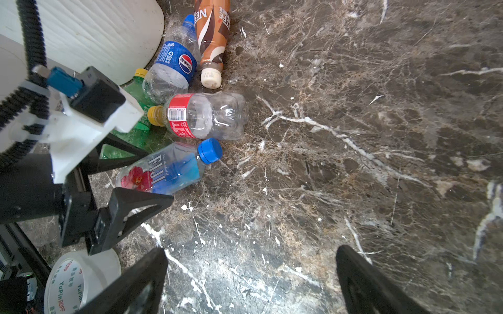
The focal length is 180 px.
In image pixels, stepping by dx = x of the brown bottle at pixel (x=212, y=18) minus x of the green bottle at pixel (x=135, y=138) moves you which way, right or left?
Right

If a loop walks image rows from top to bottom, which of the blue-labelled bottle at pixel (x=171, y=168) or the brown bottle at pixel (x=212, y=18) does it hit last?
The blue-labelled bottle

Counting the brown bottle at pixel (x=212, y=18) and the green bottle at pixel (x=135, y=138), how many lie further right in the image than the green bottle at pixel (x=135, y=138): none or one?
One

